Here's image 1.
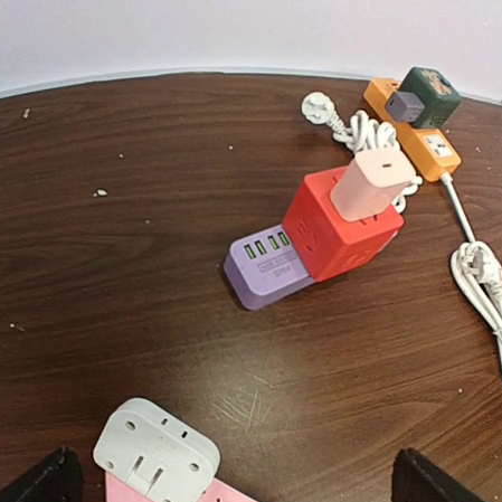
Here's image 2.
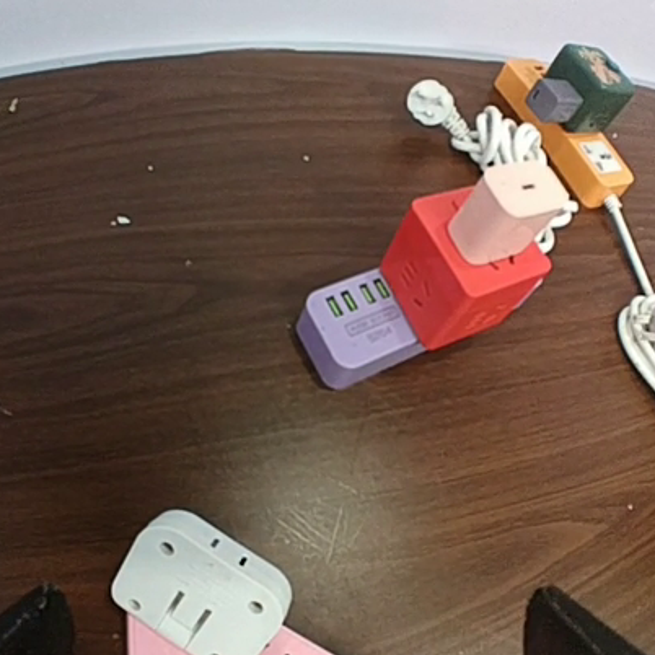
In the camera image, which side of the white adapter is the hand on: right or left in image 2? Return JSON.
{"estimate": "right"}
